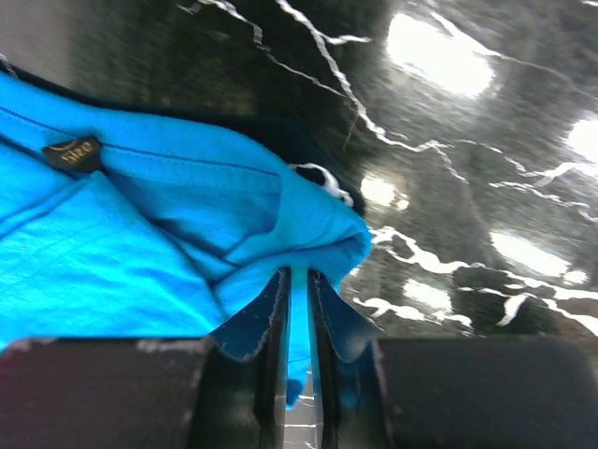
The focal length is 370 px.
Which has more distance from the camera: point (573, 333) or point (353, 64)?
point (573, 333)
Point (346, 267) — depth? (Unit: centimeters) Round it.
approximately 14 cm
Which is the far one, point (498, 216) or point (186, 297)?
point (186, 297)
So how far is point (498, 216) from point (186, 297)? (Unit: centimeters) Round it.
approximately 13 cm
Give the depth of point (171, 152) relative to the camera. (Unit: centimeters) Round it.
approximately 12 cm
